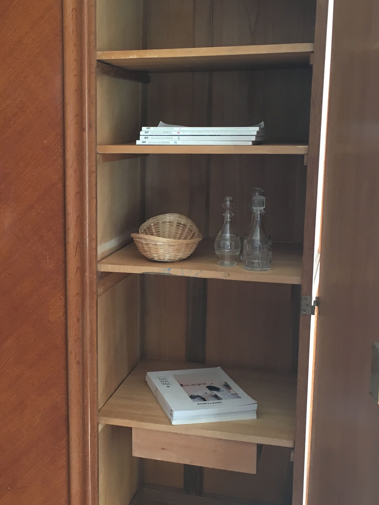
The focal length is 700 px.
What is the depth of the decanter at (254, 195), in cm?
185.2
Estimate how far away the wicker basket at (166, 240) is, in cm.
189.1
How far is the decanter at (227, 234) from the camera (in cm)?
180.1
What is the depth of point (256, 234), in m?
1.712
